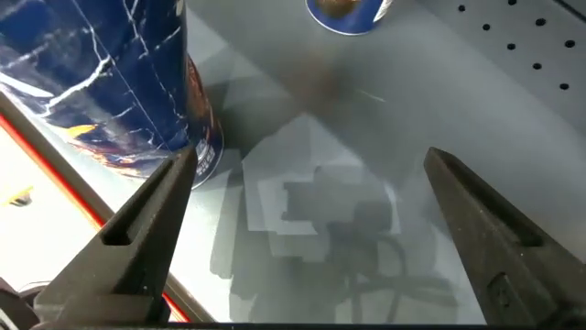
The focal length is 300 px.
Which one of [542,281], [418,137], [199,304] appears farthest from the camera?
[418,137]

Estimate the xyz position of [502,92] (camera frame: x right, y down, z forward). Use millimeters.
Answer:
(180, -63, 256)

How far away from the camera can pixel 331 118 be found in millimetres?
222

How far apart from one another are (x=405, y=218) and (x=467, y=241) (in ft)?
0.37

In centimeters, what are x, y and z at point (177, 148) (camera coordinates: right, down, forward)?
(-4.9, -0.7, 12.7)

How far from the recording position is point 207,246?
0.18 m

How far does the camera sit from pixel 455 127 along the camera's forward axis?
9.29 inches

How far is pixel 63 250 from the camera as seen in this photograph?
0.566ft

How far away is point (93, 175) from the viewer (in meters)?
0.19

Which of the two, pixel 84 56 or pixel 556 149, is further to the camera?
pixel 556 149

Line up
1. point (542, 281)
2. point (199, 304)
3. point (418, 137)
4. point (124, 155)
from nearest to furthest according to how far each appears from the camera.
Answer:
point (542, 281)
point (124, 155)
point (199, 304)
point (418, 137)

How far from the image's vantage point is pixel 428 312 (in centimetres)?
18.4

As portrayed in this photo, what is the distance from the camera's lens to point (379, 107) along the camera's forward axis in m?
0.23

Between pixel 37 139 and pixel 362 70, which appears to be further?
pixel 362 70

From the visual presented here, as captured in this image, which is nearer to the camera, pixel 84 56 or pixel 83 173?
pixel 84 56

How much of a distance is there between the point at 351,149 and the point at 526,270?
15.1 centimetres

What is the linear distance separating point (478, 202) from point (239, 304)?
0.14 metres

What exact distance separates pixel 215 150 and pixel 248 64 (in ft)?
0.28

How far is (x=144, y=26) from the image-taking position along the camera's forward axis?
7.1 centimetres

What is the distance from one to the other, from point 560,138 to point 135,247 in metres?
0.32

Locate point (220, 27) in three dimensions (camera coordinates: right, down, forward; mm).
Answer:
(-57, -110, 239)

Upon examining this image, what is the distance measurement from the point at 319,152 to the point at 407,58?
0.12 m

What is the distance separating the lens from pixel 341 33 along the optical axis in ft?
0.81
